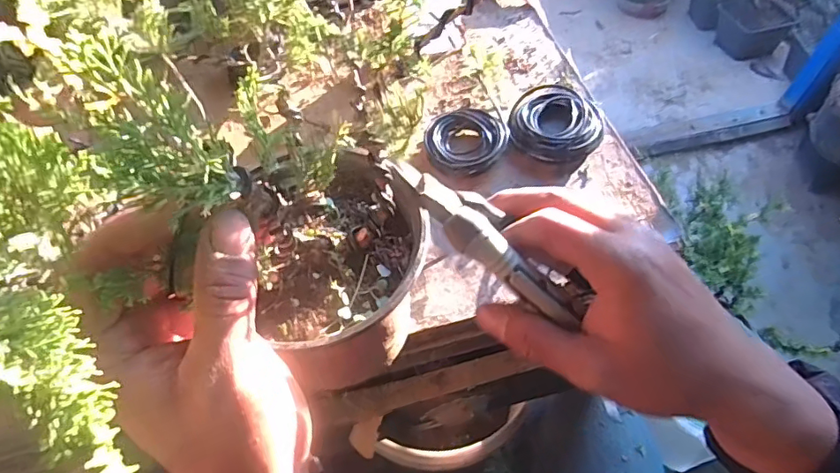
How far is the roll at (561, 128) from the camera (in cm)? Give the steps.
Endpoints: (507, 124), (603, 124)
Actual size ≈ 9.4 cm
Size in pixels = 603 - 507 = 96 px
Focal length ≈ 530 px
Depth = focal length × actual size / size in pixels = 530 × 9.4 / 96 = 51.9 cm
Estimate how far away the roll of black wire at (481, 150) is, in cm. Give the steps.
Endpoints: (422, 142), (508, 142)
Actual size ≈ 8.3 cm
Size in pixels = 508 - 422 = 86 px
Depth = focal length × actual size / size in pixels = 530 × 8.3 / 86 = 51.2 cm
